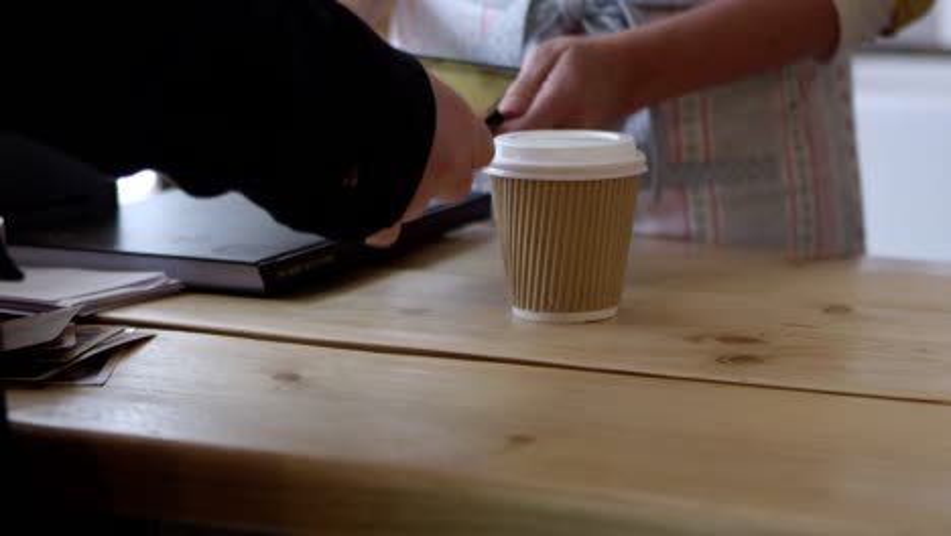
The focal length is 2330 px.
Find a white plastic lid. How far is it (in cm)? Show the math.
Location: (567, 155)
Edge pixels: (496, 155), (643, 155)
Apparent size = 643 - 496 = 147 px
True size ~ 8.6 cm
Distance = focal length * true size / apparent size = 2330 * 8.6 / 147 = 136.3 cm
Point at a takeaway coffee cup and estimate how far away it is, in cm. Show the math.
Location: (565, 220)
Edge pixels: (563, 321), (567, 130)
Apparent size = sqrt((567 - 563)**2 + (321 - 130)**2) = 191 px
True size ~ 11.3 cm
Distance = focal length * true size / apparent size = 2330 * 11.3 / 191 = 137.8 cm
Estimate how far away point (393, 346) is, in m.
1.323
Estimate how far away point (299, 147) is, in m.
1.139
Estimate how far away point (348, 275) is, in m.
1.516
